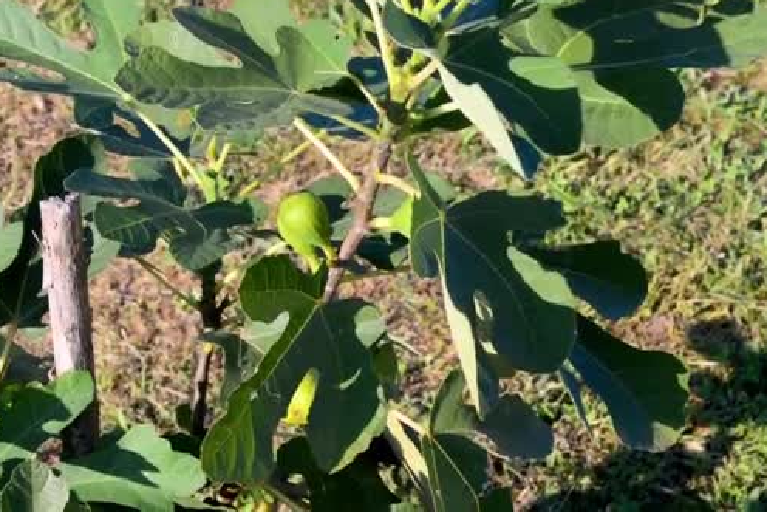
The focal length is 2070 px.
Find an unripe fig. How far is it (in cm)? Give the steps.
Pixel: (306, 226)
Endpoints: (291, 195), (319, 266)
Size in the image = √((319 − 291)² + (266 − 195)²) = 76 px
Real size ≈ 6.3 cm
Depth = focal length × real size ÷ size in the image = 2070 × 6.3 ÷ 76 = 171.6 cm
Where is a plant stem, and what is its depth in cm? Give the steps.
Pixel: (204, 350)
Endpoints: (197, 435), (215, 263)
Size in the image = √((215 − 197)² + (435 − 263)²) = 173 px
Real size ≈ 15.6 cm
Depth = focal length × real size ÷ size in the image = 2070 × 15.6 ÷ 173 = 186.7 cm
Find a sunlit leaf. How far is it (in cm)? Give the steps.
Pixel: (286, 370)
Endpoints: (265, 477), (320, 279)
Size in the image = √((320 − 265)² + (477 − 279)²) = 205 px
Real size ≈ 16.3 cm
Depth = focal length × real size ÷ size in the image = 2070 × 16.3 ÷ 205 = 164.6 cm
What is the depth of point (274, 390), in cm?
160.6
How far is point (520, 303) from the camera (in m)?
1.588
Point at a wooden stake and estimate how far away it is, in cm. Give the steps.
Pixel: (70, 303)
Endpoints: (57, 198), (85, 452)
Size in the image = √((85 − 57)² + (452 − 198)²) = 256 px
Real size ≈ 22.0 cm
Depth = focal length × real size ÷ size in the image = 2070 × 22.0 ÷ 256 = 177.9 cm
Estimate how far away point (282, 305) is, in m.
1.641
